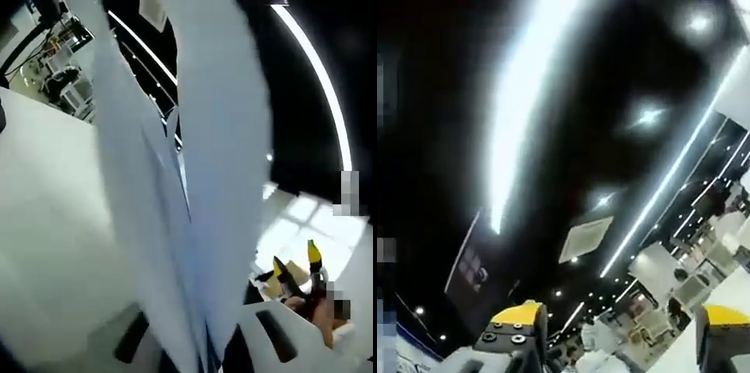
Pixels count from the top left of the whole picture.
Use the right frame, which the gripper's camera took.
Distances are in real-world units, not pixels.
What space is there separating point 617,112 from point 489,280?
2.485 meters

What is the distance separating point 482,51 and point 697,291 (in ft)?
11.545

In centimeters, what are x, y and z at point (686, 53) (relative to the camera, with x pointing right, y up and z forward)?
(165.6, 209.1, 241.0)

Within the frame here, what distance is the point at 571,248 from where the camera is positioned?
3.399 meters

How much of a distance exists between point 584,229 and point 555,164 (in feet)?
3.861

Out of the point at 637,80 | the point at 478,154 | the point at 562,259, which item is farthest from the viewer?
the point at 562,259

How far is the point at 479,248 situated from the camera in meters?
0.835

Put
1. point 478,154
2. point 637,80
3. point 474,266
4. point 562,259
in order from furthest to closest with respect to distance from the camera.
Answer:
point 562,259 > point 637,80 > point 478,154 > point 474,266

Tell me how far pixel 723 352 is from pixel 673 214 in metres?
5.411

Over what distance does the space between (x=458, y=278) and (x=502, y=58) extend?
1.700 metres

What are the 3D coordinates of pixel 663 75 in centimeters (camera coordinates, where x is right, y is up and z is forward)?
(129.3, 163.8, 254.4)

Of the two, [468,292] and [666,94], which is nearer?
[468,292]

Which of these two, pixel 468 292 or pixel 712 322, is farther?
pixel 468 292

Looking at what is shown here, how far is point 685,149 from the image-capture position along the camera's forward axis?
11.686 ft

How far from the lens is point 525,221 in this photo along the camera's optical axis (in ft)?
9.619

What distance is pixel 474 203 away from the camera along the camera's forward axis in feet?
7.816

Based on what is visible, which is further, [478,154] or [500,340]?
[478,154]

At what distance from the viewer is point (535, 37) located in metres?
1.548

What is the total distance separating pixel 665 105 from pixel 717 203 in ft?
5.530

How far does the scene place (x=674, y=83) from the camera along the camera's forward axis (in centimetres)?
269.8

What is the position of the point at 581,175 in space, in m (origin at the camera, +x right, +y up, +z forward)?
(0.243, 0.147, 2.960)

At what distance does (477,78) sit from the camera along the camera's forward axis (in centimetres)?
165.1

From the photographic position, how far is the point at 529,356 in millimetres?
64
